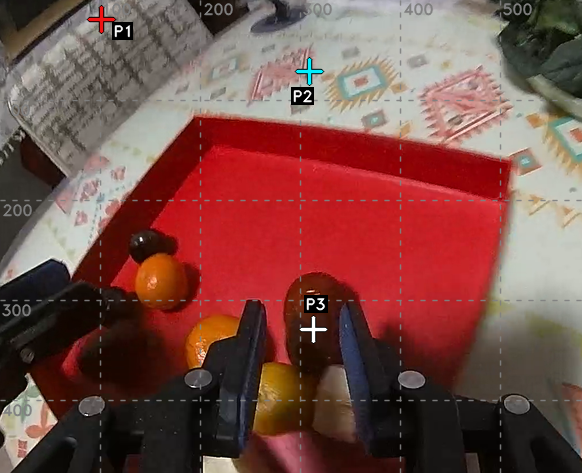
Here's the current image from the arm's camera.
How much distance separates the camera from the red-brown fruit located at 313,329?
5.7 inches
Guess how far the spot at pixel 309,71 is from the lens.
12.2 inches
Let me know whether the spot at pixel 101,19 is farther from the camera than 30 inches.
No
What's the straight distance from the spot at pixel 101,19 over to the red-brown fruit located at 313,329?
25.5 inches
